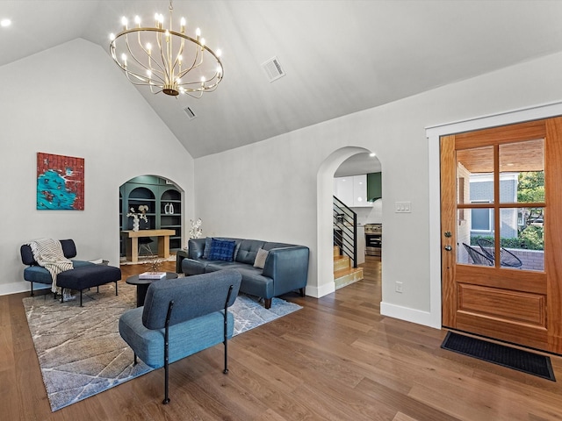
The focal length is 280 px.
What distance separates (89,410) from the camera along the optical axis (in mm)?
1810

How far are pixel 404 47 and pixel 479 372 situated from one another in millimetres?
3096

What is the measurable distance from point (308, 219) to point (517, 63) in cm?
298

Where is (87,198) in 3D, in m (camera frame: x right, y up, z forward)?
(-3.75, 0.23, 5.35)

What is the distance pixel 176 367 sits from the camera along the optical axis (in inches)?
93.4

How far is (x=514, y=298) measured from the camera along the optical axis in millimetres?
2686

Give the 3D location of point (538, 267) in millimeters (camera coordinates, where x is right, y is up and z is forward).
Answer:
(2422, -541, 2596)

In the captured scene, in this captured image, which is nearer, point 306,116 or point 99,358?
point 99,358

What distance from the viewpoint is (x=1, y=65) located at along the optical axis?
439 centimetres

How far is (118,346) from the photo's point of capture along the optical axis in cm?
268

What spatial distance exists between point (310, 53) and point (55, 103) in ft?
15.4

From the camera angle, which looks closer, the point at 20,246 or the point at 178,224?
the point at 20,246

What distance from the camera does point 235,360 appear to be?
245 cm

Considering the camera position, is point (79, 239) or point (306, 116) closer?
point (306, 116)

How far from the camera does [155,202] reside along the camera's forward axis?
8.95 meters

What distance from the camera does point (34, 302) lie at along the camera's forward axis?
404cm

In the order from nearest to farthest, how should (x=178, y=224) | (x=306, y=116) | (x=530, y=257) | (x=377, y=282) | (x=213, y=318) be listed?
(x=213, y=318) < (x=530, y=257) < (x=306, y=116) < (x=377, y=282) < (x=178, y=224)

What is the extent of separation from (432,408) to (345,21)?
3.46m

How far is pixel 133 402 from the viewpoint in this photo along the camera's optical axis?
6.23ft

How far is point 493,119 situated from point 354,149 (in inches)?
65.2

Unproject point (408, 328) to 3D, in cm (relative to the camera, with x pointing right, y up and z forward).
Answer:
(144, -133, 311)

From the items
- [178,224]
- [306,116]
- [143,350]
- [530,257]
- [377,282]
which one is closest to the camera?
[143,350]

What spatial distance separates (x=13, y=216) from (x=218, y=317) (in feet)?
15.0
